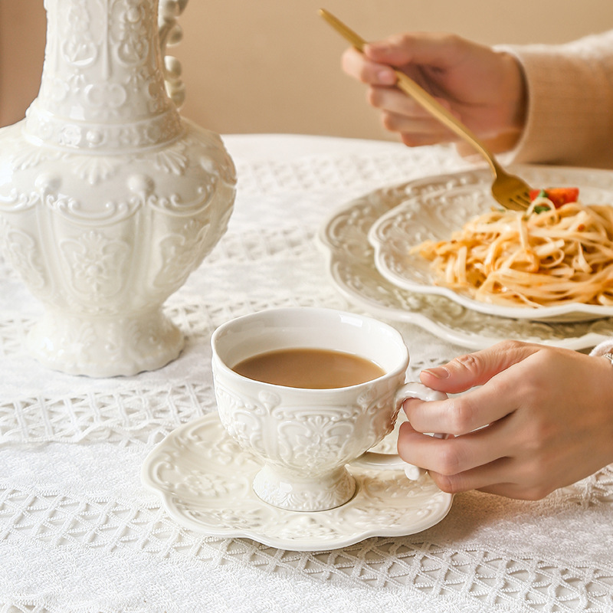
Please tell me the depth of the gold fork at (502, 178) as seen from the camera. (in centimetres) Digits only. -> 88.7
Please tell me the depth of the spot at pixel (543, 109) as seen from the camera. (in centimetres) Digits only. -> 102.5
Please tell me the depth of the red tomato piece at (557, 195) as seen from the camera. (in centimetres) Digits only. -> 84.0
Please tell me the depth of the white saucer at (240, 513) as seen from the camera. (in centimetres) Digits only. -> 56.0
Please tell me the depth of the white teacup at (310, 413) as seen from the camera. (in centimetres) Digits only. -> 53.7
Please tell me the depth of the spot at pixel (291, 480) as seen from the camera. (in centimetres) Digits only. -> 57.0
